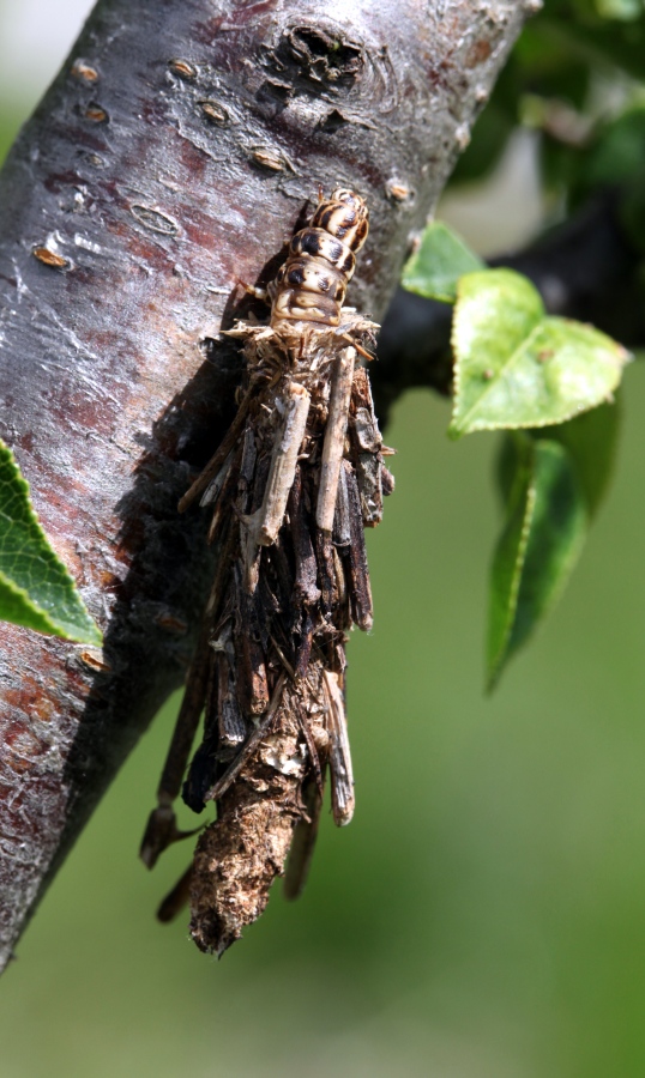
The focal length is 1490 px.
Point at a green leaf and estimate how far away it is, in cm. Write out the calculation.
Position in the image: (532, 546)
Edges: (492, 688), (559, 443)
Size in pixels = √((559 − 492)² + (688 − 443)²) = 254 px
True size ≈ 1.6 cm
Distance = focal length × true size / size in pixels = 1490 × 1.6 / 254 = 9.4 cm
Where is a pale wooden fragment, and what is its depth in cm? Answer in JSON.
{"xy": [335, 441], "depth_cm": 6.7}
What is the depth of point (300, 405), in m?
0.066
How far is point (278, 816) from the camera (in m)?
0.069
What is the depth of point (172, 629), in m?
0.071
